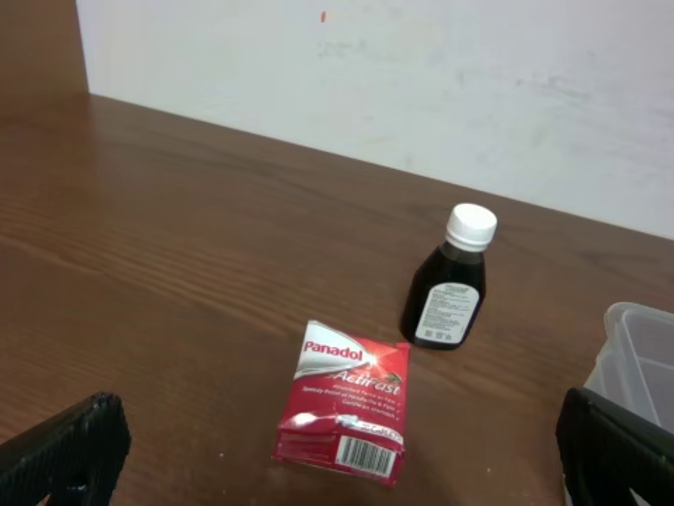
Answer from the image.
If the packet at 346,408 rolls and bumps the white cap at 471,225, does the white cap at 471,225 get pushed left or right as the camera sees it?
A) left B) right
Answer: B) right
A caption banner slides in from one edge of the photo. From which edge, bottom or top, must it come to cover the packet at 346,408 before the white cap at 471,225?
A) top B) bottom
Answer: B) bottom
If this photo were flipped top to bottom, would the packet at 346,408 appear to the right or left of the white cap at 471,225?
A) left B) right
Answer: A) left
